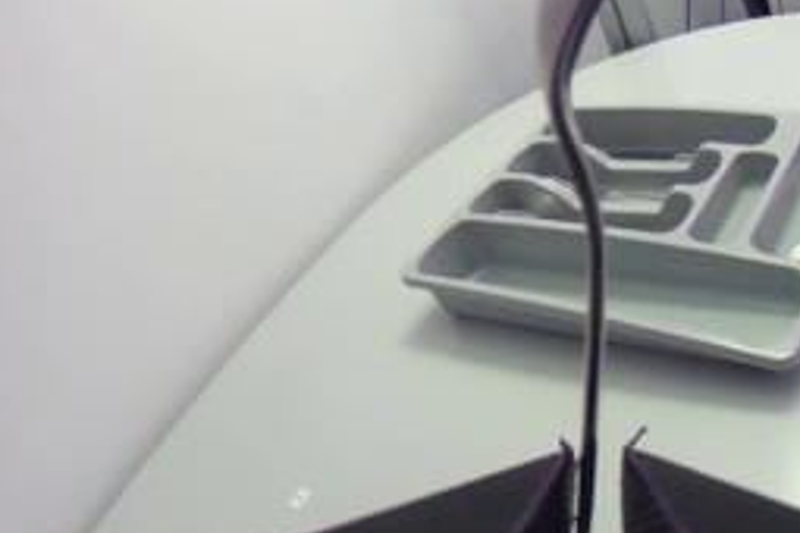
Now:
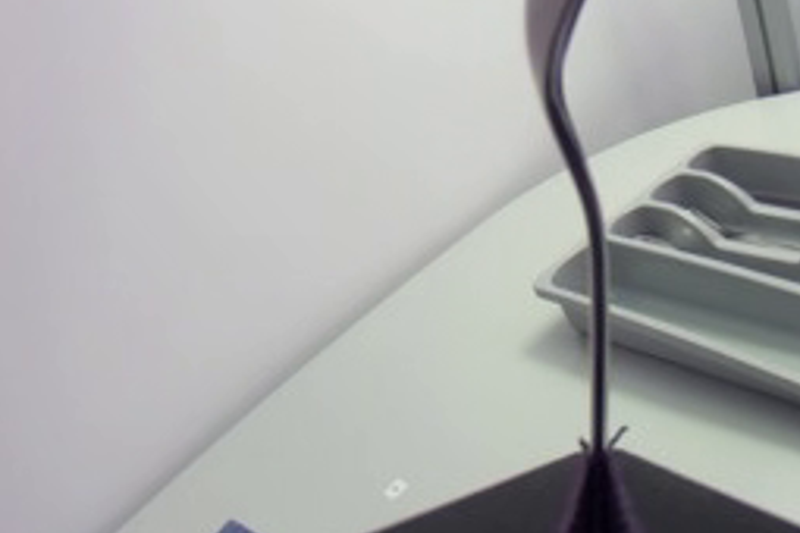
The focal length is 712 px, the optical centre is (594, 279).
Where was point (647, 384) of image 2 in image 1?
[526, 355]
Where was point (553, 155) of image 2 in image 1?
[416, 143]
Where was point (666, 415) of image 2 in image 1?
[548, 384]
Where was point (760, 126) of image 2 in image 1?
[614, 84]
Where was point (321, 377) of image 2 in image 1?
[218, 401]
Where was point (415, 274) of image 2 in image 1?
[296, 283]
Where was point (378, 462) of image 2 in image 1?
[280, 475]
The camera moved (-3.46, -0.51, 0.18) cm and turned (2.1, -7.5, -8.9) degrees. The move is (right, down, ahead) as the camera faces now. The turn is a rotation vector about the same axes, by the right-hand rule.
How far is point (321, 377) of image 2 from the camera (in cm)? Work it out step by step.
Match in image 1: (218, 401)
Lens distortion: too large to triangulate
Estimated depth ≈ 71.7 cm
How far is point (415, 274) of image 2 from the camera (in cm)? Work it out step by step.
Match in image 1: (296, 283)
Lens distortion: too large to triangulate
Estimated depth ≈ 86.9 cm
